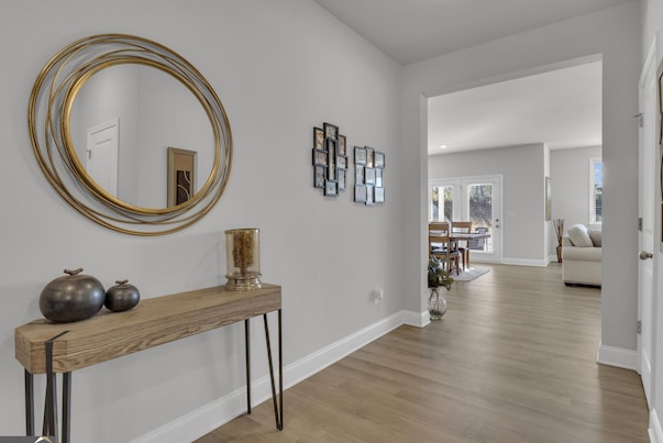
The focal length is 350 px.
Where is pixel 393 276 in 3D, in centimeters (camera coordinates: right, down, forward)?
(63, 57, 358)

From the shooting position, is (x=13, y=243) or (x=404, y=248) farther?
(x=404, y=248)

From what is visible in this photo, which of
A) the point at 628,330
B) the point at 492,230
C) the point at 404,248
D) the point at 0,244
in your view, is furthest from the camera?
the point at 492,230

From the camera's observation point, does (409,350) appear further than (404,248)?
No

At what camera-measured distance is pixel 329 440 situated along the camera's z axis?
181 centimetres

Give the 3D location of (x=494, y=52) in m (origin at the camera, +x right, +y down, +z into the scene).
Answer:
(1.48, -1.54, 3.17)

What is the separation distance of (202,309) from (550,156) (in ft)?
30.4

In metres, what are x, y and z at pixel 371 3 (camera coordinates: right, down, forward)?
(0.30, -1.66, 2.67)

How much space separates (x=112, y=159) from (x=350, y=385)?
197 centimetres

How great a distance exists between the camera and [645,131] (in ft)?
7.57

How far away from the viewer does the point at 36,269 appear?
1350 mm

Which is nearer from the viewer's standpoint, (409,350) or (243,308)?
(243,308)

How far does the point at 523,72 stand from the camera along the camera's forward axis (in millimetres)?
3071

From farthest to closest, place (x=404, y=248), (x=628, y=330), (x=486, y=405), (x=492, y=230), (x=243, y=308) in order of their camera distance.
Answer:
(x=492, y=230) > (x=404, y=248) > (x=628, y=330) > (x=486, y=405) > (x=243, y=308)

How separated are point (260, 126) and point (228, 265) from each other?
89 cm

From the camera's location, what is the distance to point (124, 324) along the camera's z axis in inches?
50.0

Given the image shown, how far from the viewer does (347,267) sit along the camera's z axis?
2973mm

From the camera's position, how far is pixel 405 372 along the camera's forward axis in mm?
2578

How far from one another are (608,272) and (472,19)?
2.27 meters

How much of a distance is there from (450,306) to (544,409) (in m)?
2.39

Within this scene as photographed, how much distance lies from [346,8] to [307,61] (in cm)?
59

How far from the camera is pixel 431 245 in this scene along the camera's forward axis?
21.8 ft

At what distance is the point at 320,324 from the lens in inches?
106
